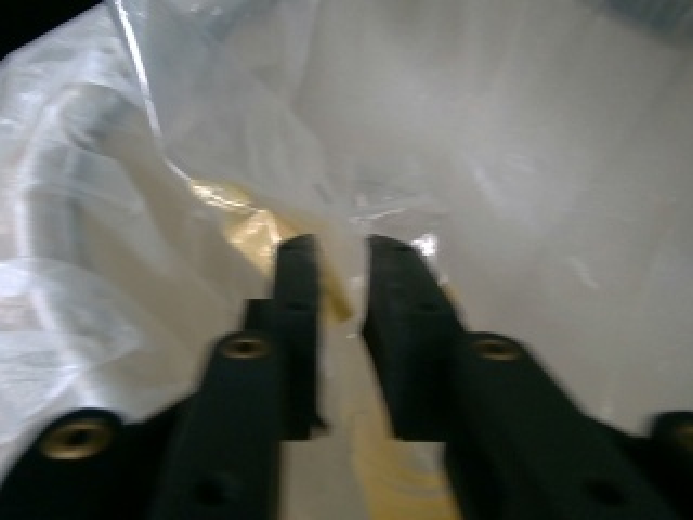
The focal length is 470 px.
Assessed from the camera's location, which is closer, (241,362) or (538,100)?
(241,362)

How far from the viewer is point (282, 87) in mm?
178

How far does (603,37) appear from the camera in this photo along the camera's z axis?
0.170 m

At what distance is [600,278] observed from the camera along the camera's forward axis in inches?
8.01

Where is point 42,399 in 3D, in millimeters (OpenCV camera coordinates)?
(-55, 25, 80)

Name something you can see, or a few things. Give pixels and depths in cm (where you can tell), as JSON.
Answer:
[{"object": "yellowish strip", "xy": [250, 222]}, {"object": "thin translucent bag", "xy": [59, 250], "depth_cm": 10.0}]

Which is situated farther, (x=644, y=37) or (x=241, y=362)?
(x=644, y=37)

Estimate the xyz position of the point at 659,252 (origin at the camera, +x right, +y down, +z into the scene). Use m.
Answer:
(0.117, -0.003, 0.188)

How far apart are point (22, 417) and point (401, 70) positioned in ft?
0.613

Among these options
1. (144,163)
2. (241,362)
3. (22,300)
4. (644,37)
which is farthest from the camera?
(644,37)

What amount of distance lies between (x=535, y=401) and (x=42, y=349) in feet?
0.279

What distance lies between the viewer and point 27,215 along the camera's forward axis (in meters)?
0.101

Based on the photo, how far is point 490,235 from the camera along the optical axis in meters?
0.227

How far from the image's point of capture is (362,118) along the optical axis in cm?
21.2

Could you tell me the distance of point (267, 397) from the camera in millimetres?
61

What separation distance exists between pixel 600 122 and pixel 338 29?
106 millimetres

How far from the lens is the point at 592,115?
0.188 meters

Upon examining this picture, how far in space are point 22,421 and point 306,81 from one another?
0.494ft
